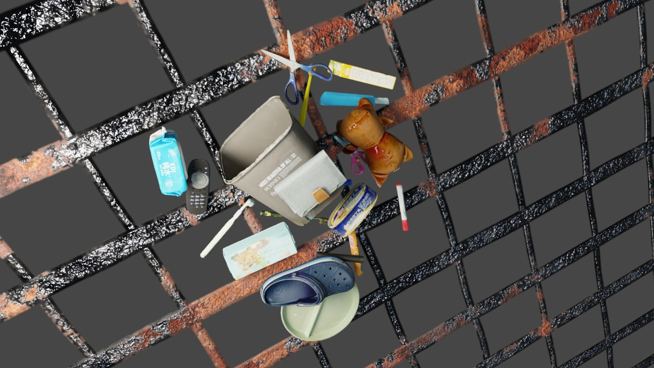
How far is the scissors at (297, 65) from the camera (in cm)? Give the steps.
Edge pixels: (261, 49), (298, 102)
True size across the line of sight ~ 14.6 cm
Apparent size = sqrt((298 - 261)**2 + (102 - 49)**2) = 65 px
Focal length ~ 470 px
Depth = focal length * true size / apparent size = 470 * 14.6 / 65 = 105.6 cm
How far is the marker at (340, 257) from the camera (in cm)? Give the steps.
Edge pixels: (316, 255), (364, 259)
True size across the line of sight ~ 12.9 cm
Apparent size = sqrt((364 - 316)**2 + (259 - 255)**2) = 48 px
Depth = focal length * true size / apparent size = 470 * 12.9 / 48 = 126.3 cm
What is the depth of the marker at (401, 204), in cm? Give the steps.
Edge pixels: (398, 182), (405, 231)
True size across the line of sight ~ 13.5 cm
Apparent size = sqrt((405 - 398)**2 + (231 - 182)**2) = 49 px
Depth = focal length * true size / apparent size = 470 * 13.5 / 49 = 129.5 cm
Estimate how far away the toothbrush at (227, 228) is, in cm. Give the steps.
Edge pixels: (252, 200), (200, 256)
True size across the line of sight ~ 19.0 cm
Apparent size = sqrt((252 - 200)**2 + (256 - 200)**2) = 76 px
Depth = focal length * true size / apparent size = 470 * 19.0 / 76 = 117.5 cm
